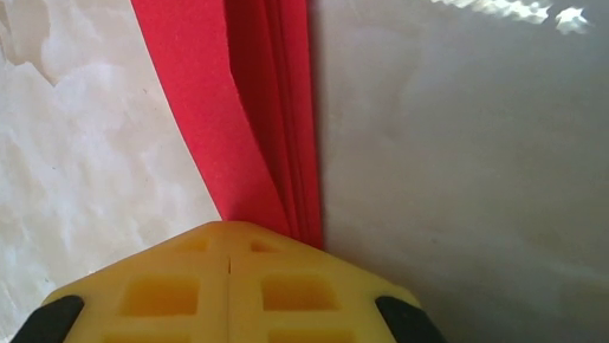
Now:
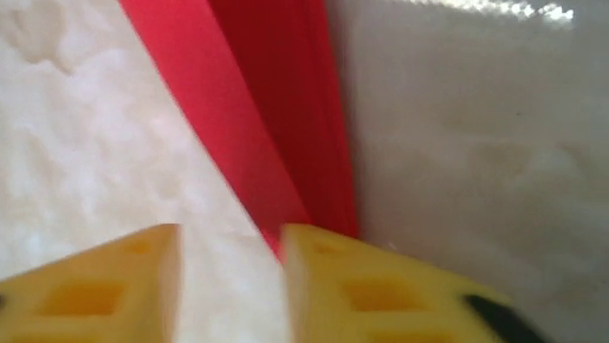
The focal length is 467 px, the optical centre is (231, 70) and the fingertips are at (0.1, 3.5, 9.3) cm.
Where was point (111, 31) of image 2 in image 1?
[99, 40]
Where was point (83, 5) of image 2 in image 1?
[69, 6]
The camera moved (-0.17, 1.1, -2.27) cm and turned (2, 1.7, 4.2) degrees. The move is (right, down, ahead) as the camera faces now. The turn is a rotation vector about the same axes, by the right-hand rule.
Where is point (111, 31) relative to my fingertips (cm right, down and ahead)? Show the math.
Match in image 1: (99, 40)
Lens distortion: small
Corrected for the turn = (99, 40) rotated by (-2, -1.7, -4.2) degrees = (83, 66)
Parallax in y = 66 - 31 = 35 px
Pixels from centre = 66 - 70 = -4 px
Depth = (focal length · move down - pixels from centre · move ahead) / parallax = (467 · 1.1 - (-4) · (-2.27)) / 35 = (513.7 - 9.08) / 35 = 504.62 / 35 = 14.4 cm
Right of the camera = (x - centre x) · depth / focal length = (111 - 231) · 14.4 / 467 = -3.7 cm
Down from the camera = (y - centre y) · depth / focal length = (31 - 70) · 14.4 / 467 = -1.2 cm
Offset = (right, down, depth) - fingertips = (-3.7, -1.2, 14.4) - (0.1, 3.5, 9.3) = (-3.8, -4.7, 5.1) cm
If I closed now, would that point be between the fingertips? no
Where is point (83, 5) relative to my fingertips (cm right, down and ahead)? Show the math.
Match in image 1: (69, 6)
Lens distortion: small
Corrected for the turn = (69, 6) rotated by (-2, -1.7, -4.2) degrees = (50, 35)
Parallax in x = 50 - 83 = -33 px
Pixels from centre = 50 - 231 = -181 px
Depth = (focal length · move right - pixels from centre · move ahead) / parallax = (467 · (-0.17) - (-181) · (-2.27)) / (-33) = (-79.39 - 410.87) / (-33) = -490.26 / (-33) = 14.9 cm
Right of the camera = (x - centre x) · depth / focal length = (83 - 231) · 14.9 / 467 = -4.7 cm
Down from the camera = (y - centre y) · depth / focal length = (5 - 70) · 14.9 / 467 = -2.1 cm
Offset = (right, down, depth) - fingertips = (-4.7, -2.1, 14.9) - (0.1, 3.5, 9.3) = (-4.8, -5.6, 5.6) cm
If I closed now, would that point be between the fingertips? no
